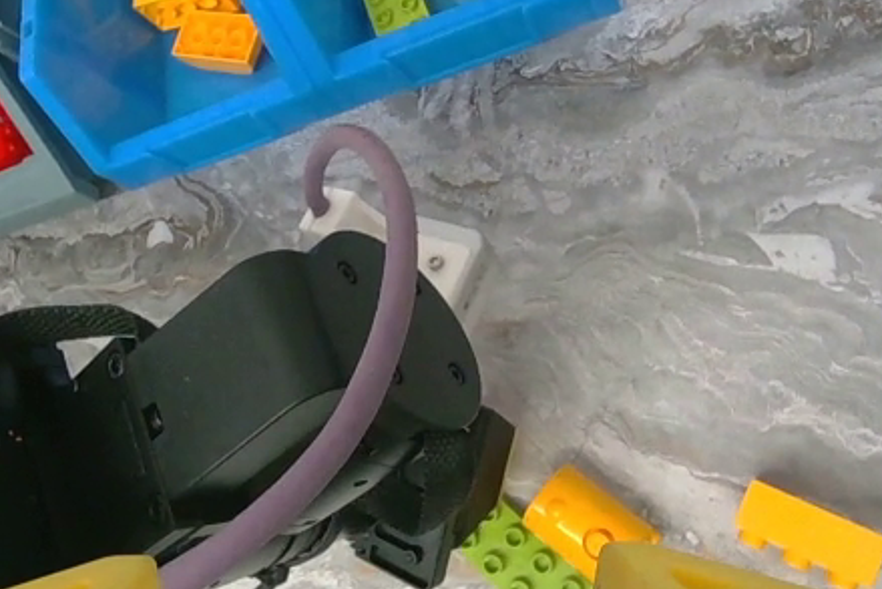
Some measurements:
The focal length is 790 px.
Q: For someone facing the camera, would it be right to tell them the lime green lego near 533,577 is on their right compared to the orange lego near 814,537?
A: Yes
Q: Is the list [the orange lego near 814,537, the lime green lego near 533,577] already sorted by image x from smallest to largest, with x growing rightward?
A: No
